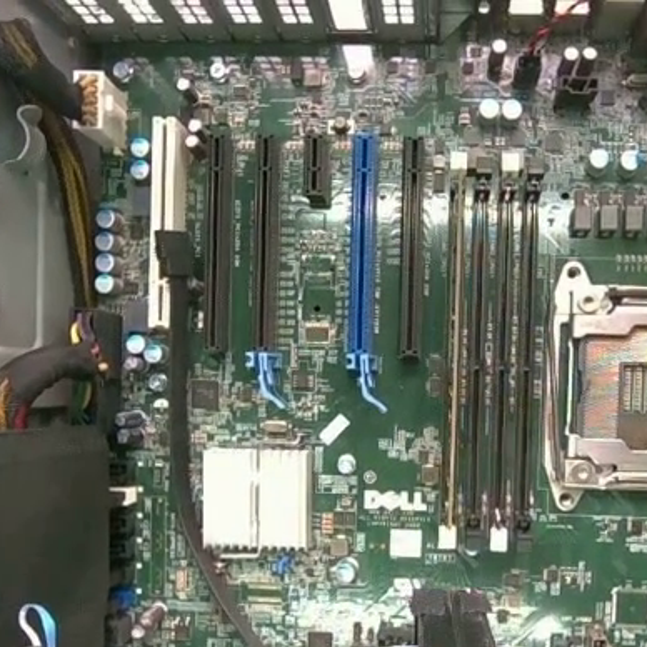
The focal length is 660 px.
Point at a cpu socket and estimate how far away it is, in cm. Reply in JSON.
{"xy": [639, 366], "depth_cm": 27.1}
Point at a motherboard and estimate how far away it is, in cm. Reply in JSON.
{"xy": [497, 367], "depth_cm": 27.4}
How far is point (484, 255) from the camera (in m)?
0.273
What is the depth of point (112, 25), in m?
0.267
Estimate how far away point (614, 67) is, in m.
0.271
